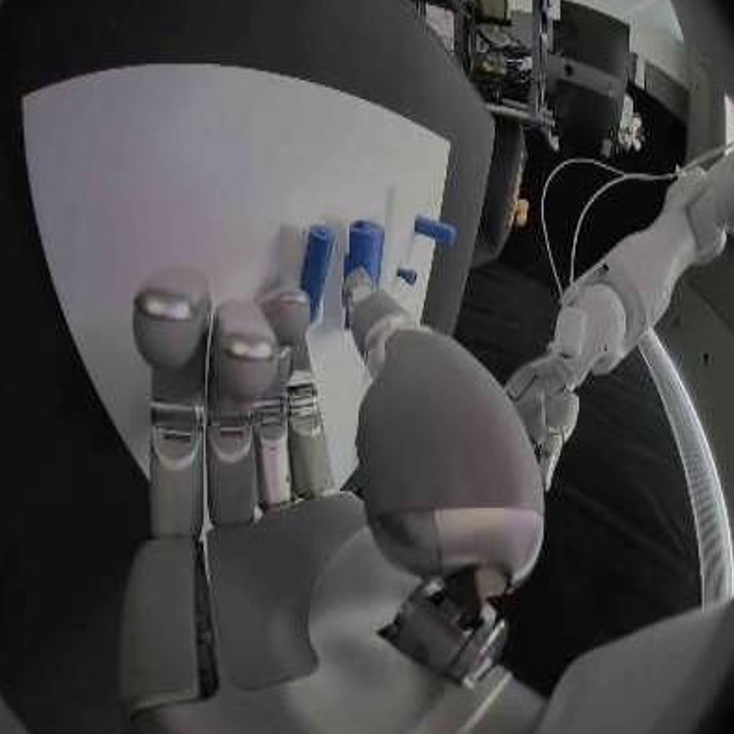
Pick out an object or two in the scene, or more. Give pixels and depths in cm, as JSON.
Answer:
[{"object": "blue cylinder", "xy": [320, 256], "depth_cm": 13.8}]

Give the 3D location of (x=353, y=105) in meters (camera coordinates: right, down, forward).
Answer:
(-0.004, -0.137, 0.129)

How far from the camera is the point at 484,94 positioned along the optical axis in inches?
33.13

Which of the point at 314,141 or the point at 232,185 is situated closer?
the point at 232,185

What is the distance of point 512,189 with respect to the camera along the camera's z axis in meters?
1.11

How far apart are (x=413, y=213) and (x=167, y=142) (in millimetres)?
232

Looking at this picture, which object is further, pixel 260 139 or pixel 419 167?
pixel 419 167

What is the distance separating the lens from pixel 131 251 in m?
0.07

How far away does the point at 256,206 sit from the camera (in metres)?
0.11

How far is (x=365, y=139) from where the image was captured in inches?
5.85

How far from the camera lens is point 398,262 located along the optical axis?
252 millimetres

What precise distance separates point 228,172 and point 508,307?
2157 mm

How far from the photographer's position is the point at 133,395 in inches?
3.27

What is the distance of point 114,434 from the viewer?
0.263ft

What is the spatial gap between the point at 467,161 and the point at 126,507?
55.6cm

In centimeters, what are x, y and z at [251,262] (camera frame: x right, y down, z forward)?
(-6.0, -4.4, 11.6)

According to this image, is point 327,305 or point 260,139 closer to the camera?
point 260,139

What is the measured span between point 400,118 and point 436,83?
9.9 centimetres
